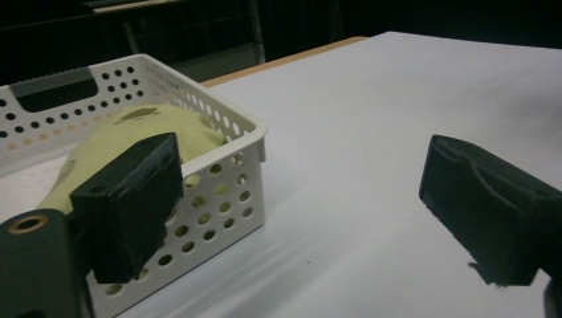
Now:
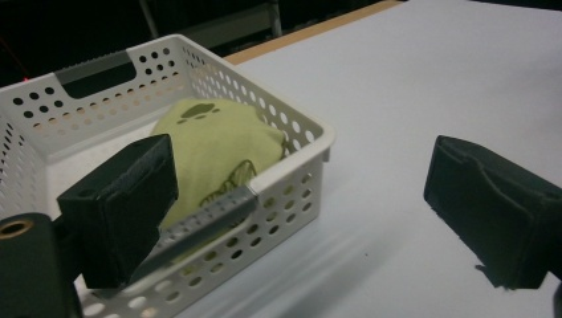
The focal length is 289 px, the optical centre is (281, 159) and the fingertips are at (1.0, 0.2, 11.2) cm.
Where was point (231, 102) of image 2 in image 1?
[176, 107]
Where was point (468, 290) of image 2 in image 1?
[414, 297]
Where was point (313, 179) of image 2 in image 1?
[250, 180]
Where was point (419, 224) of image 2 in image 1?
[367, 232]
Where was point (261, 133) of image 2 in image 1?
[198, 132]
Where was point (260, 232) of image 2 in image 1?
[192, 236]
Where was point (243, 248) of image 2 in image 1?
[172, 253]
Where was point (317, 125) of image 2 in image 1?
[252, 122]
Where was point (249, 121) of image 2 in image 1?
[188, 122]
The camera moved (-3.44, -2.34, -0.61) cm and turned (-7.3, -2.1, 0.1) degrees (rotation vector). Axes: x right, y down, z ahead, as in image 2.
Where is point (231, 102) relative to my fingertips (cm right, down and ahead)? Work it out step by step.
In image 1: (176, 107)
Lens distortion: small
Corrected for the turn = (176, 107) rotated by (7.3, 2.1, -0.1) degrees = (185, 69)
Disparity in x = 185 - 231 = -46 px
Pixels from centre = 185 - 281 = -96 px
Depth = (focal length · move right - pixels from centre · move ahead) / disparity = (289 · (-3.44) - (-96) · (-0.61)) / (-46) = (-994.16 - 58.56) / (-46) = -1052.72 / (-46) = 22.9 cm
Right of the camera = (x - centre x) · depth / focal length = (231 - 281) · 22.9 / 289 = -4.0 cm
Down from the camera = (y - centre y) · depth / focal length = (102 - 159) · 22.9 / 289 = -4.5 cm
Offset = (right, down, depth) - fingertips = (-4.0, -4.5, 22.9) - (1.0, 0.2, 11.2) = (-5.0, -4.7, 11.7) cm
Would closing now pinch that exact spot? no
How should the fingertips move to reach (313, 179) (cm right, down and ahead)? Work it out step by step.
In image 1: (250, 180)
Lens distortion: small
Corrected for the turn = (250, 180) rotated by (7.3, 2.1, -0.1) degrees = (261, 143)
Disparity in x = 261 - 313 = -52 px
Pixels from centre = 261 - 281 = -20 px
Depth = (focal length · move right - pixels from centre · move ahead) / disparity = (289 · (-3.44) - (-20) · (-0.61)) / (-52) = (-994.16 - 12.2) / (-52) = -1006.36 / (-52) = 19.4 cm
Right of the camera = (x - centre x) · depth / focal length = (313 - 281) · 19.4 / 289 = 2.1 cm
Down from the camera = (y - centre y) · depth / focal length = (179 - 159) · 19.4 / 289 = 1.3 cm
Offset = (right, down, depth) - fingertips = (2.1, 1.3, 19.4) - (1.0, 0.2, 11.2) = (1.1, 1.1, 8.2) cm
Would closing now pinch that exact spot? no
